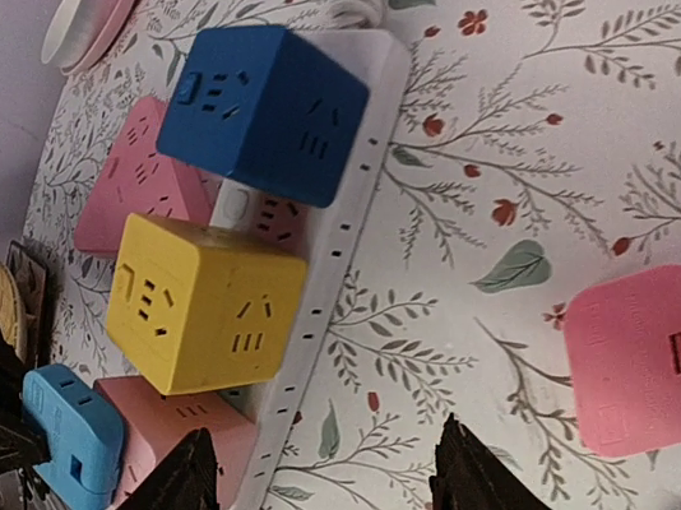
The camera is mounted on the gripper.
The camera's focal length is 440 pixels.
With the photo rotated by one half turn, is the white power strip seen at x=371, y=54 to the left or right of the yellow cube seen at x=204, y=302? left
Trimming the picture strip by strip from its bottom, does the yellow cube seen at x=204, y=302 survive longer than the pink cube seen at x=158, y=421? yes
In the camera image, which way should you move to go from the white power strip toward the pink cube seen at x=158, y=421, left or right? left
Would a small leftward step of the gripper, as seen by the wrist camera, shrink its side-to-side gap to the yellow cube seen at x=204, y=302? yes
